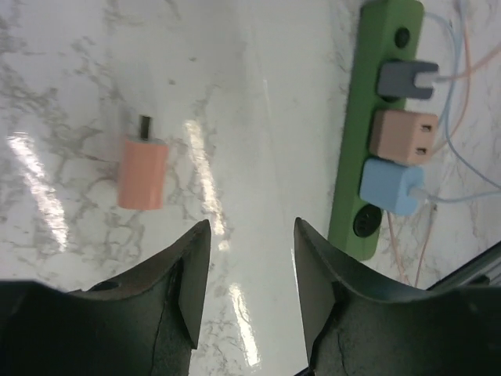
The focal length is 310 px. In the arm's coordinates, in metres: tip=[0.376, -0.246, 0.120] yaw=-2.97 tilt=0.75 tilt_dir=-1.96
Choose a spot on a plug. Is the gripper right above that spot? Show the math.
Plug: at (402, 139)
Spot straight below the gripper: (191, 179)
Error right in the picture ~ 0.154 m
Error up in the picture ~ 0.031 m
Picture right, in the arm's axes = (cos(yaw), sin(yaw)) = (cos(-2.97), sin(-2.97)) = (-0.985, -0.171)
Picture up, in the arm's axes = (-sin(yaw), cos(yaw)) = (0.171, -0.985)
Move = error right * picture right + error up * picture up = 0.154 * (-0.985, -0.171) + 0.031 * (0.171, -0.985) = (-0.146, -0.057) m
New position = tip + move = (0.376, -0.246) + (-0.146, -0.057) = (0.230, -0.303) m
Distance to move = sqrt((-0.146)**2 + (-0.057)**2) = 0.157 m
Lined up (within 0.02 m)? 0.157 >= 0.02, so no
